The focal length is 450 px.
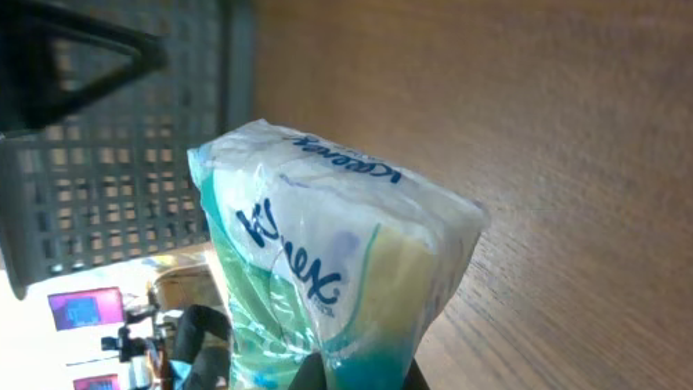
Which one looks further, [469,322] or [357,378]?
[469,322]

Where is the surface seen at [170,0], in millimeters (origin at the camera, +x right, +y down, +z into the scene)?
(-186, -206, 485)

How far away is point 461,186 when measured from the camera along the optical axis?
23.3 cm

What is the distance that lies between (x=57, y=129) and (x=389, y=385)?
0.521 meters

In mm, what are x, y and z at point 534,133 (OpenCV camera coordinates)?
(80, -26, 191)

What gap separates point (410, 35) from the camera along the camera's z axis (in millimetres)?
265

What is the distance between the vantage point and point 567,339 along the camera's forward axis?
7.11 inches

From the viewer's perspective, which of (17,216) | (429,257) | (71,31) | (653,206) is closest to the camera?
(429,257)

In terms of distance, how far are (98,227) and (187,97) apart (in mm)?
192

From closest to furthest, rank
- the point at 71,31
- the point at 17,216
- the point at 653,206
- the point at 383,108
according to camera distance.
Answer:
the point at 653,206
the point at 71,31
the point at 383,108
the point at 17,216

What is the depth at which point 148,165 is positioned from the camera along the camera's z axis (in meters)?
0.538

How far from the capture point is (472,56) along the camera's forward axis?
0.726 feet

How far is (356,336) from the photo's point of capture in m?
0.073

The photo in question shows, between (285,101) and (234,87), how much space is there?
5.22 inches

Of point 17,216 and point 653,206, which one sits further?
point 17,216

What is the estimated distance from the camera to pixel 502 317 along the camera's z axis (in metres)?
0.212

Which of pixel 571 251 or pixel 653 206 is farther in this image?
pixel 571 251

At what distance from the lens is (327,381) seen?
7.8 centimetres

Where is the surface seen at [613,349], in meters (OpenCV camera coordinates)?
(0.100, 0.058, 0.163)

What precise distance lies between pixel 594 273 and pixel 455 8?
143 mm

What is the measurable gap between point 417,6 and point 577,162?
135mm

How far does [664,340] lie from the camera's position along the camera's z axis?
14.7 centimetres

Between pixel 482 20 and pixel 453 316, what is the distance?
153mm
